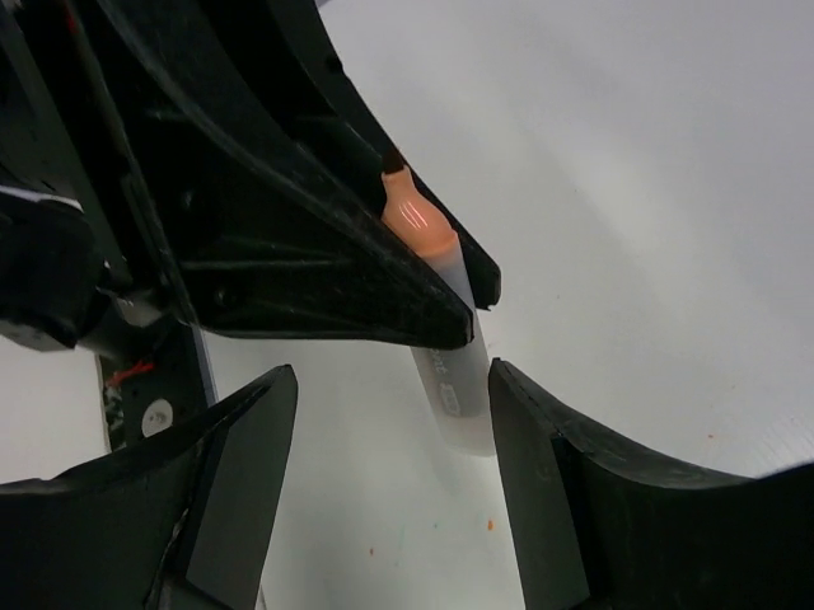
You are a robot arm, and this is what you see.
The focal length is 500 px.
Would the orange cap at [411, 216] make it through a 2.6 cm-wide passage?
1. Yes 2. No
=> 1.
Judging from the image, how far is the orange cap at [411, 216] from the orange-tipped white plastic pen at [455, 374]?
1. 1 cm 2. 3 cm 3. 5 cm 4. 2 cm
=> 3.
depth of the orange-tipped white plastic pen at [455, 374]
1. 2 cm 2. 3 cm 3. 15 cm 4. 7 cm
=> 3.
